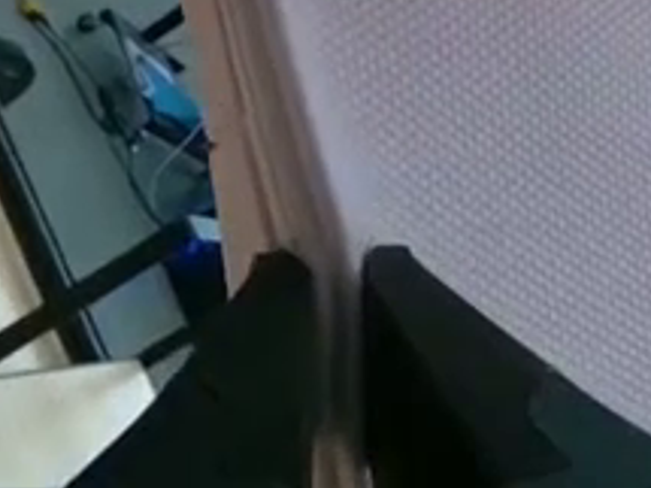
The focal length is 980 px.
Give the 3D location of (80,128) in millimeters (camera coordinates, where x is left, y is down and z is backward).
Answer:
(834, -392, -3250)

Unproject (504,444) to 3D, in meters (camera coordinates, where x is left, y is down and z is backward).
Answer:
(-0.012, 0.013, -0.067)

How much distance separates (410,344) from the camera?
8.3 cm

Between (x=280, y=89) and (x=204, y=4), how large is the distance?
17mm

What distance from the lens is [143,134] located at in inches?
142.14

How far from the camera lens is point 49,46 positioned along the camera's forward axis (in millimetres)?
3345

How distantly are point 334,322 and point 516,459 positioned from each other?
0.108 ft

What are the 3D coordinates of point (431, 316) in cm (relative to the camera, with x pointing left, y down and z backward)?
(-0.9, 0.6, -8.9)

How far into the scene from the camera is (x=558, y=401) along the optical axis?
0.074 metres

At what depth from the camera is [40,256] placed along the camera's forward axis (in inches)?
24.91

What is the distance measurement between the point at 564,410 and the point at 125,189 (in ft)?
11.004

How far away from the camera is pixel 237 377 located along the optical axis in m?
0.075

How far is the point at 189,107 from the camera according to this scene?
12.537ft

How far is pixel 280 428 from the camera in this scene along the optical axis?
0.223ft

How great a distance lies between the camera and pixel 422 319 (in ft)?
0.290
